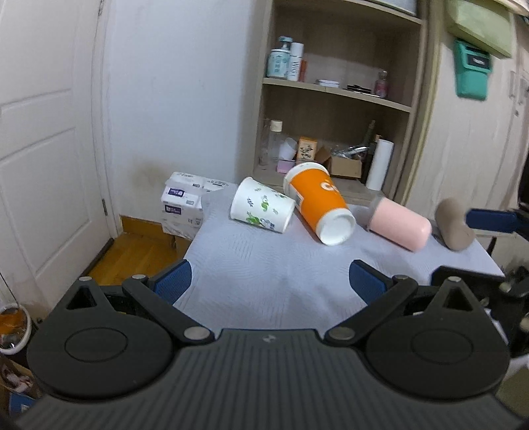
- In a mirror-image copy of this picture, where would the pink tumbler be relative to the white paper cup at <256, 205>: left or right?
= left
- Is the pink tumbler neither right of the centre nor in the exact middle of the photo?
= no
